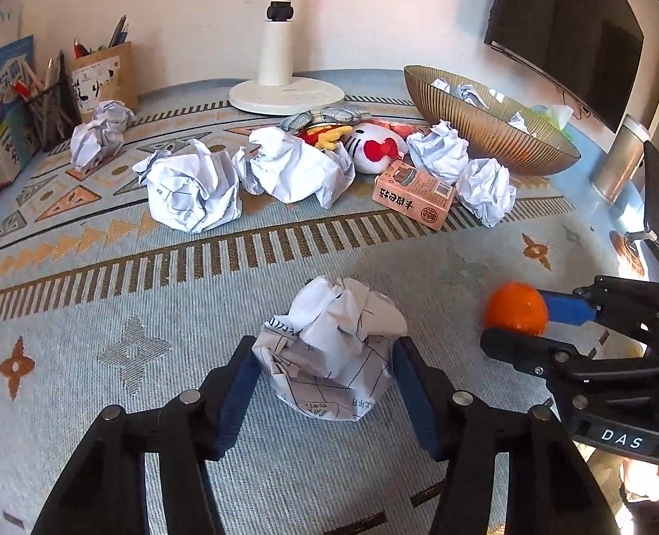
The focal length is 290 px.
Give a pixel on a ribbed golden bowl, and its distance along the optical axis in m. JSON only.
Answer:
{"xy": [490, 131], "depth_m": 0.224}

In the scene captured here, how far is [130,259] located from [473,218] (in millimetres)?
258

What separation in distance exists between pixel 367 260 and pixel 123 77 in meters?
0.395

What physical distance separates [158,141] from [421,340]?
308mm

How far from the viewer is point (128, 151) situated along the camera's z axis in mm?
230

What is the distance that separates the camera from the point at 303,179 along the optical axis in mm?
171

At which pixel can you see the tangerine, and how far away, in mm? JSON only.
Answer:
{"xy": [516, 314], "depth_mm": 124}

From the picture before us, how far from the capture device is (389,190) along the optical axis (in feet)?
0.642

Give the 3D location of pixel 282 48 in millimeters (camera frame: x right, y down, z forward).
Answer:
(-61, -295, 296)

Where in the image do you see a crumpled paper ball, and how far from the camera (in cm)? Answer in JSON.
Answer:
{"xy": [333, 339], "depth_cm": 9.7}

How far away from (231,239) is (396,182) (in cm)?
12.1

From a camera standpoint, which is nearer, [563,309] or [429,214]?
[563,309]

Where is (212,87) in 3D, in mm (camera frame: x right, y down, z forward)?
(-186, -291, 363)

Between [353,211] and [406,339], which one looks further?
[353,211]

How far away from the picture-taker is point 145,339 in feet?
0.388

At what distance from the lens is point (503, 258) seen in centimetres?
19.0

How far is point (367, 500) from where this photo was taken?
0.087 meters

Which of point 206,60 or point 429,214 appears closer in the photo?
point 429,214

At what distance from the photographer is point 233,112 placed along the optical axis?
0.300 meters

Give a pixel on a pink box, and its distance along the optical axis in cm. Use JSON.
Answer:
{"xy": [414, 196], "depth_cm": 18.8}

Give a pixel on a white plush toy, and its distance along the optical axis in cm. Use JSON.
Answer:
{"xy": [370, 145], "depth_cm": 19.7}

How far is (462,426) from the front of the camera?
0.063 m
